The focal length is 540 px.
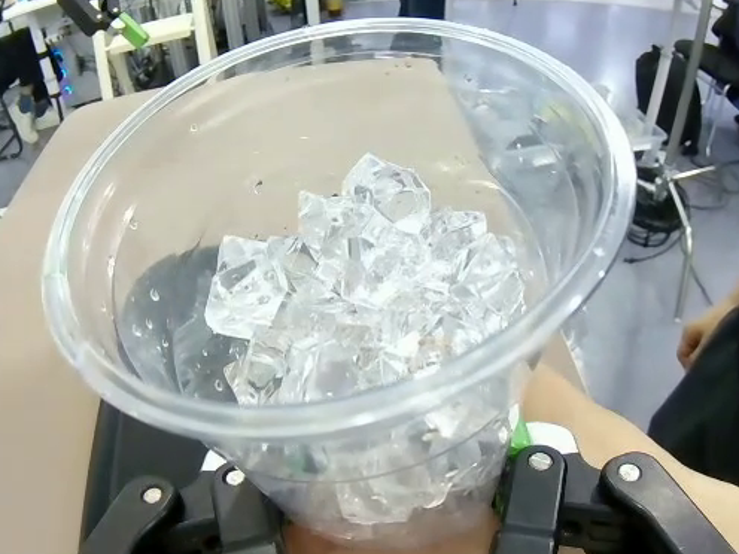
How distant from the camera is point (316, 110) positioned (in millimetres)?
141

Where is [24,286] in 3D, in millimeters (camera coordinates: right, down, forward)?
(-357, 9, 481)

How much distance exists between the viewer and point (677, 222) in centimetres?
176.2

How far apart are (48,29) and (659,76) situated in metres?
2.904

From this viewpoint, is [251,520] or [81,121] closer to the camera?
[251,520]

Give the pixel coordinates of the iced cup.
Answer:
(361, 282)

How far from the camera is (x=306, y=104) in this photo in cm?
14.0

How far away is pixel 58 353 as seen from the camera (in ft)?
1.370

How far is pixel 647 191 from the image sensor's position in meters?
1.768

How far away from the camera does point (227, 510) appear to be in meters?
0.094

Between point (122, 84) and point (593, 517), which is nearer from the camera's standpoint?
point (593, 517)

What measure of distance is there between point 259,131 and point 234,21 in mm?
2206

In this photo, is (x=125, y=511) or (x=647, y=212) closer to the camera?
(x=125, y=511)

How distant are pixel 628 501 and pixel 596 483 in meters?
0.012

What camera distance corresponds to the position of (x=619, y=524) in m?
0.087

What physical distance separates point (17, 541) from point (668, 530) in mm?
402

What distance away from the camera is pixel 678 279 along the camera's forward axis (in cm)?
161.2

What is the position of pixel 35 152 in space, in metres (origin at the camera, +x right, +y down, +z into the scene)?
(-1.679, -0.617, 2.298)
